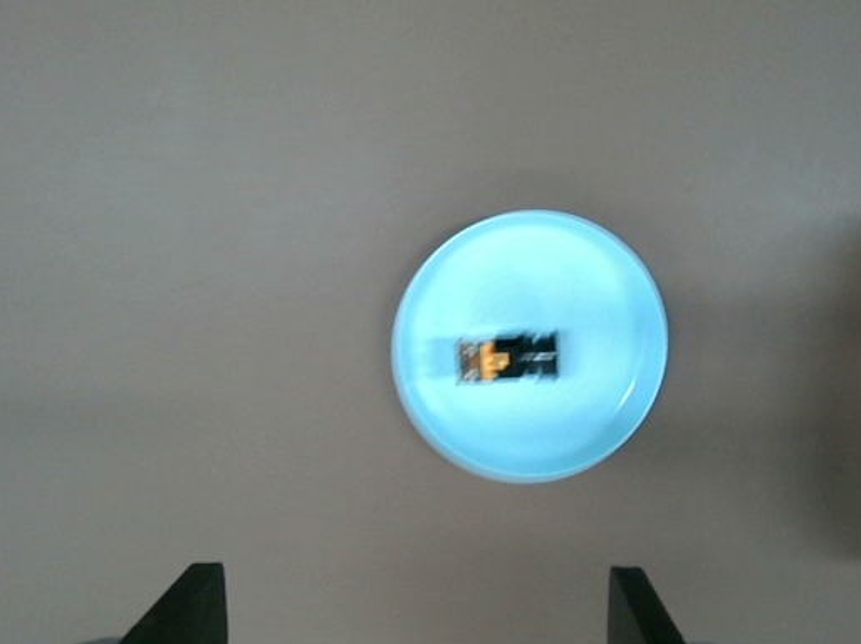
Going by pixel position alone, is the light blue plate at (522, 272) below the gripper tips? No.
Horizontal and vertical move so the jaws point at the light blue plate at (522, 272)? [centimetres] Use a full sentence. The in-plane displacement between the gripper axis and the light blue plate amounts to 5.4cm right and 9.4cm up.
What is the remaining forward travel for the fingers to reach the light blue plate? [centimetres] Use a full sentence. Looking down the gripper's axis, the fingertips are behind the light blue plate by 29.3cm.
